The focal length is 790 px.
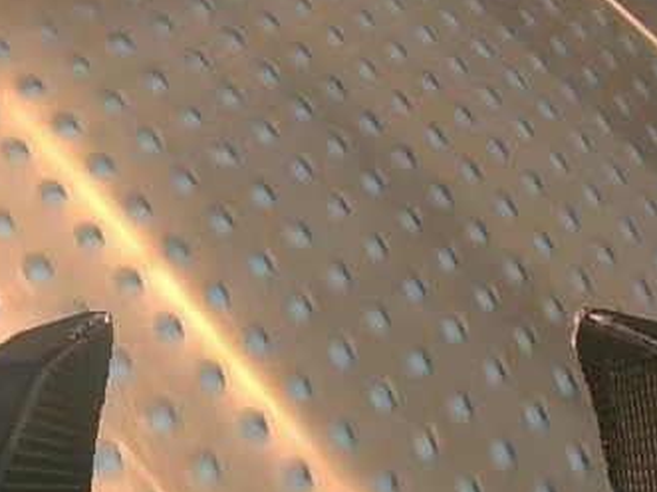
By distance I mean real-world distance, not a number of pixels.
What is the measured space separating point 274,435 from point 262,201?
0.226 feet

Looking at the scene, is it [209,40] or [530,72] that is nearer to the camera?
[209,40]

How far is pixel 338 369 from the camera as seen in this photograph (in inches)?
8.29

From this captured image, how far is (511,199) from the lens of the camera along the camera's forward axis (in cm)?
26.4

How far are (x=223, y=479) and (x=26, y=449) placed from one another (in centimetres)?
12.2

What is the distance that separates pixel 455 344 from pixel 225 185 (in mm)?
80

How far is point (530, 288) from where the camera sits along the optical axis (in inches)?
9.78

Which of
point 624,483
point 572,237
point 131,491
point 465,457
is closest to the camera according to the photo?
point 624,483

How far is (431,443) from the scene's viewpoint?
21.0 centimetres

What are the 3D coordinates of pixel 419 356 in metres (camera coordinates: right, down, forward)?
(0.025, 0.031, 0.223)

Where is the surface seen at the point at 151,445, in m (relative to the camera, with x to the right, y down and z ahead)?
(-0.042, 0.047, 0.183)

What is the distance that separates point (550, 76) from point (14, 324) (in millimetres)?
213

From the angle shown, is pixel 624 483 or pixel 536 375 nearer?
pixel 624 483

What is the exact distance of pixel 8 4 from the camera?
22.4 cm

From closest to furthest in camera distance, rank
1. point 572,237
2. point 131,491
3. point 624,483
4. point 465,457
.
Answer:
point 624,483 < point 131,491 < point 465,457 < point 572,237

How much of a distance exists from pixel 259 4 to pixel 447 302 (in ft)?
0.385

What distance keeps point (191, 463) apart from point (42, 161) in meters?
0.090

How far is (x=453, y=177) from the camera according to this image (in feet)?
0.849

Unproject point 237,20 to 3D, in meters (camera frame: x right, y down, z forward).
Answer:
(-0.030, -0.074, 0.256)

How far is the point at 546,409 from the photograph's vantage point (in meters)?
0.229

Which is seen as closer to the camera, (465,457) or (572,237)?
(465,457)

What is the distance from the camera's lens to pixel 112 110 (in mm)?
224

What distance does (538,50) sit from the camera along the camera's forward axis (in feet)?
1.000
